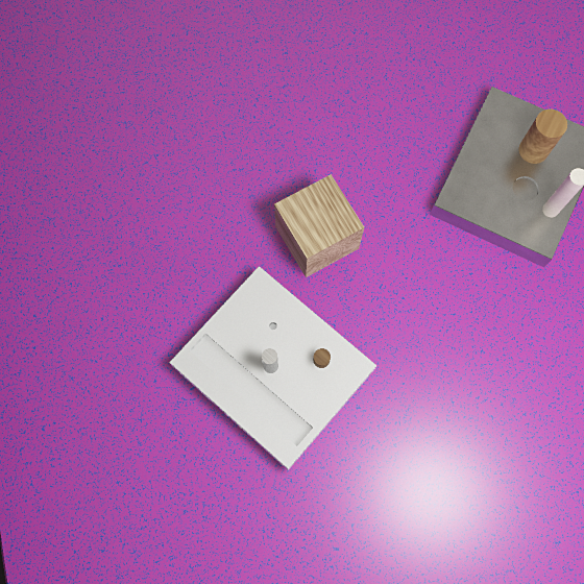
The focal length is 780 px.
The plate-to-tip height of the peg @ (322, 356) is 13 mm.
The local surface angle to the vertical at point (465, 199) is 90 deg.
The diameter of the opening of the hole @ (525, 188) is 22 mm.
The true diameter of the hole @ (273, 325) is 6 mm.
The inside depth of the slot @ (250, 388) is 6 mm.
